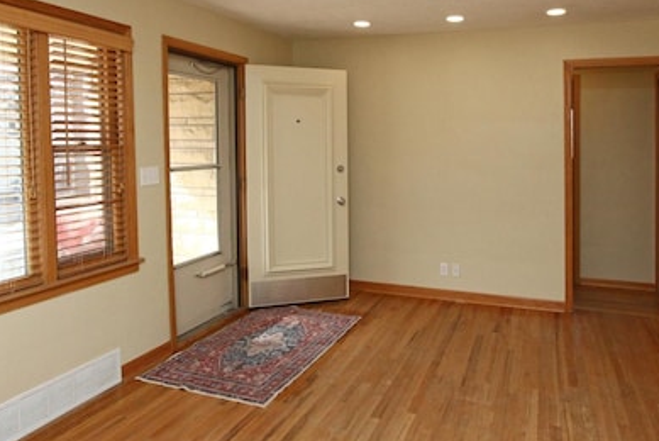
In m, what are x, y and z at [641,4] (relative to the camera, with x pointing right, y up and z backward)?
(2.18, 1.51, -3.69)

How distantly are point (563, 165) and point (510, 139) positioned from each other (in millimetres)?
472

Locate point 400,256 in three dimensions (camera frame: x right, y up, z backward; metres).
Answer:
(0.67, -0.33, -5.20)

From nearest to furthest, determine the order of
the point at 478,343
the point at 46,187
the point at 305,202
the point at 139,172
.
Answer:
the point at 46,187, the point at 139,172, the point at 478,343, the point at 305,202

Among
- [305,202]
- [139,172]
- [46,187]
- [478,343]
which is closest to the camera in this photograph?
[46,187]

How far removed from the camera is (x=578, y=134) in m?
5.44

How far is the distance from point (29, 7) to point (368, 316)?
3304 millimetres

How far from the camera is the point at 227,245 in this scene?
15.1 feet

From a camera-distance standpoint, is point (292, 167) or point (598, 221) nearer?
point (292, 167)

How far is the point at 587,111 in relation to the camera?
17.7ft

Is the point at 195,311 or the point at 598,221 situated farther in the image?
the point at 598,221

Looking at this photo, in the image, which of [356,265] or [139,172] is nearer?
[139,172]

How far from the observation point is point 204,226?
4.29 metres

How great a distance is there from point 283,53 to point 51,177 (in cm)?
289

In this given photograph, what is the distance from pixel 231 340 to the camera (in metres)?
4.00

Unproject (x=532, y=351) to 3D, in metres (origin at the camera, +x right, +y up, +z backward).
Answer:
(1.39, -0.89, -3.85)

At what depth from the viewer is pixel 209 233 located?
14.3 feet

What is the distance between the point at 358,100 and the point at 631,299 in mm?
3119

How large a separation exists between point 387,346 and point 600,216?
2976 mm

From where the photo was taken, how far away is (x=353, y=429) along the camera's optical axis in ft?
9.27

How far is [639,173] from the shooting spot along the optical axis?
5306 mm

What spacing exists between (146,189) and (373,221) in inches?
96.1

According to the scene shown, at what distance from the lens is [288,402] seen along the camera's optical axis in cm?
311
